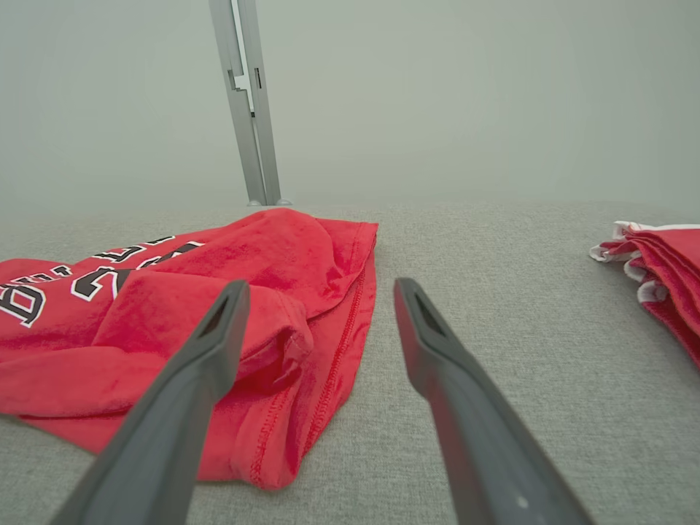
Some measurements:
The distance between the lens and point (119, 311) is 0.221 meters.
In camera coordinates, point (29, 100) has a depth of 0.661 meters.
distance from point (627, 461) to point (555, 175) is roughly 0.686 meters
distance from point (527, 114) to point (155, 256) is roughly 0.687 meters
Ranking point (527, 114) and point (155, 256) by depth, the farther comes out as point (527, 114).
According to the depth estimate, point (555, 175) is 0.756 meters from the camera.
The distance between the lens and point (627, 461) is 0.185 meters.
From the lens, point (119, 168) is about 0.745 meters away.
